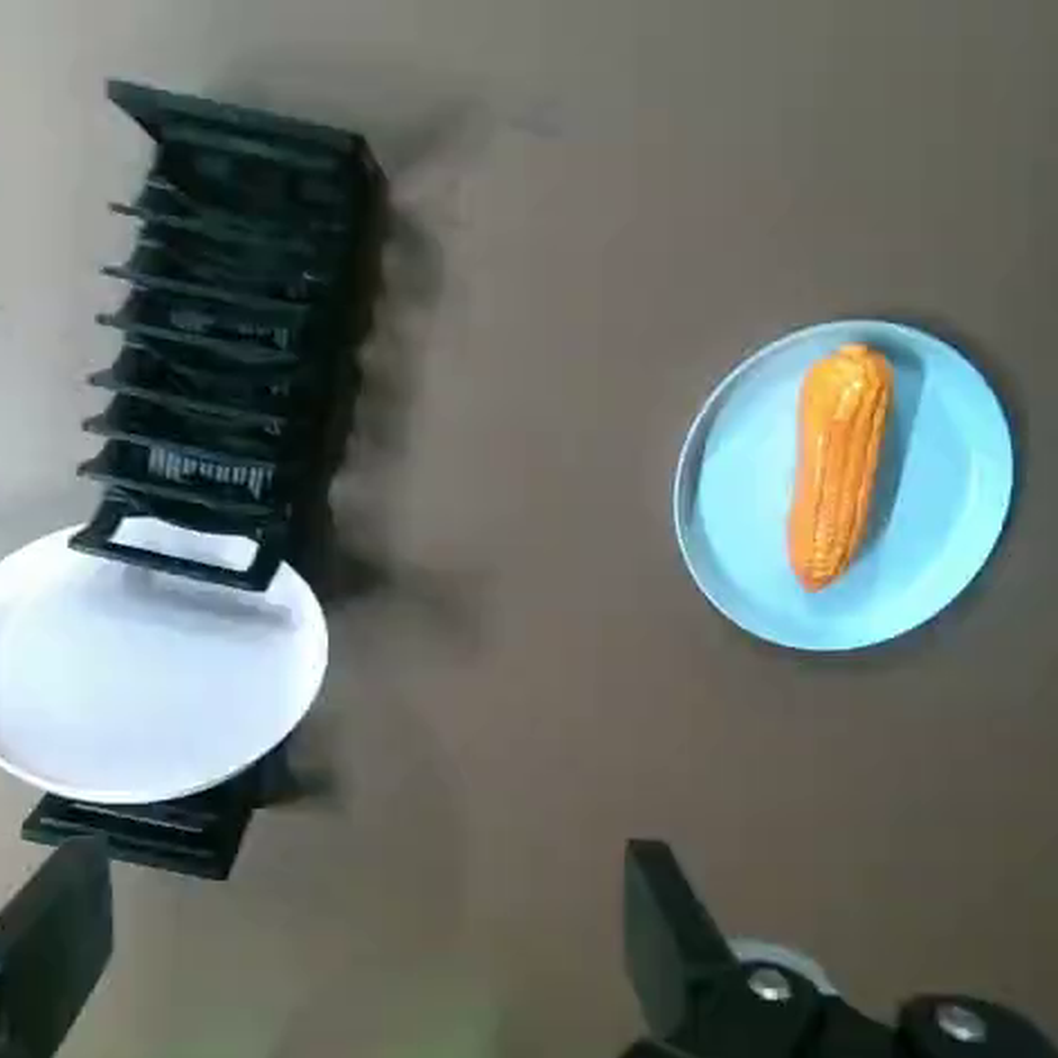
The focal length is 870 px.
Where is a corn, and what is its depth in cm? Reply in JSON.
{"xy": [838, 461], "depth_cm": 45.3}
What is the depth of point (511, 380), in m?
0.491
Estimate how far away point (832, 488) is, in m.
0.458
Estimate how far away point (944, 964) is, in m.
0.572
